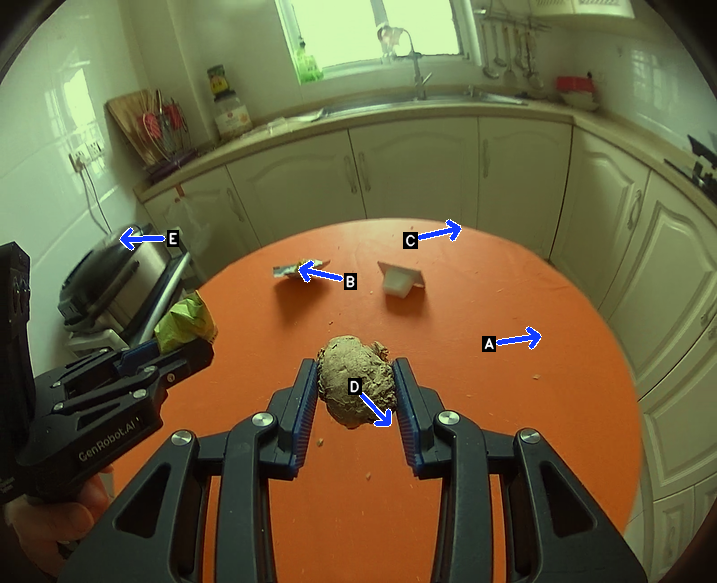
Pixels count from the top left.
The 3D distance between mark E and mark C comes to 76.5 cm.
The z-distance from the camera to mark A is 21.0 cm.
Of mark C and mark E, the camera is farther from mark E.
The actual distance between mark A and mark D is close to 15.6 cm.
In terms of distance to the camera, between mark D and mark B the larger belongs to mark B.
